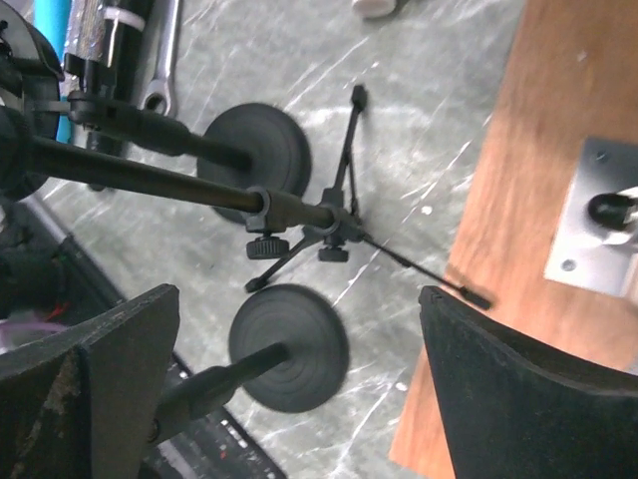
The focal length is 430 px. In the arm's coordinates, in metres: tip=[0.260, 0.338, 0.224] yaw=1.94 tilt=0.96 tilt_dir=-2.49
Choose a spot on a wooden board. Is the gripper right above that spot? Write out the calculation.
Wooden board: pixel (618, 67)
Spot straight below the gripper: (407, 269)
Offset right in the picture ≈ 0.144 m
Offset up in the picture ≈ 0.137 m
Picture right, in the arm's axes = (cos(yaw), sin(yaw)) = (cos(1.94), sin(1.94)) = (-0.361, 0.933)
Picture up, in the arm's axes = (-sin(yaw), cos(yaw)) = (-0.933, -0.361)
Move = offset right × picture right + offset up × picture up = 0.144 × (-0.361, 0.933) + 0.137 × (-0.933, -0.361) = (-0.180, 0.085) m
Target = tip + move = (0.260, 0.338) + (-0.180, 0.085) = (0.080, 0.423) m
Length of the move = √((-0.180)² + 0.085²) = 0.199 m
Lined up (within 0.02 m)? 0.199 ≥ 0.02, so no
